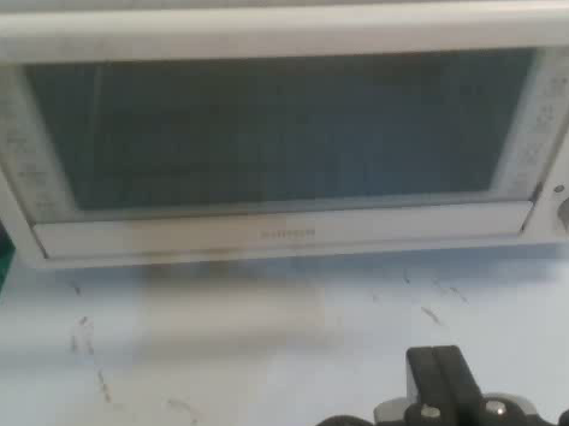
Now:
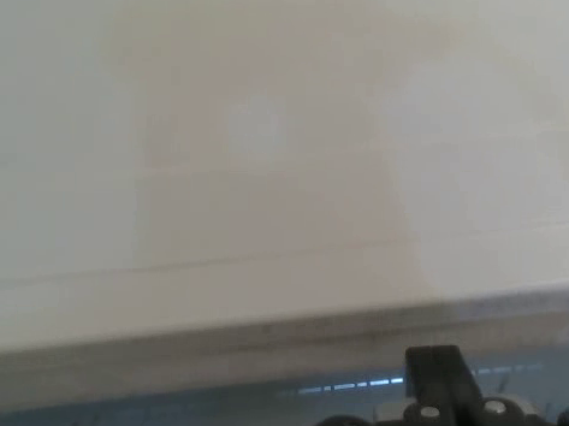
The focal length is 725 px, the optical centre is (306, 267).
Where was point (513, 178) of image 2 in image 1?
out of view
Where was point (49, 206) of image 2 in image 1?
out of view
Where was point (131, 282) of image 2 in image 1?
out of view
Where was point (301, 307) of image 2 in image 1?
out of view
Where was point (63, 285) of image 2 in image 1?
out of view
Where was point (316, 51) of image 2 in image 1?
out of view
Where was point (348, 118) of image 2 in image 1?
out of view
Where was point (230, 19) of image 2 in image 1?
out of view
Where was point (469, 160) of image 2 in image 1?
out of view
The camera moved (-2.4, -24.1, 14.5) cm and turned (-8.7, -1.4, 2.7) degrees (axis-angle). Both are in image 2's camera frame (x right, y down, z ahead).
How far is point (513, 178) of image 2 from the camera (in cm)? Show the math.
In image 1: out of view, so can't triangulate
Depth by eye ≈ 22.0 cm
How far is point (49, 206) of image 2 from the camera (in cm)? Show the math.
In image 1: out of view, so can't triangulate
Depth by eye ≈ 21.8 cm
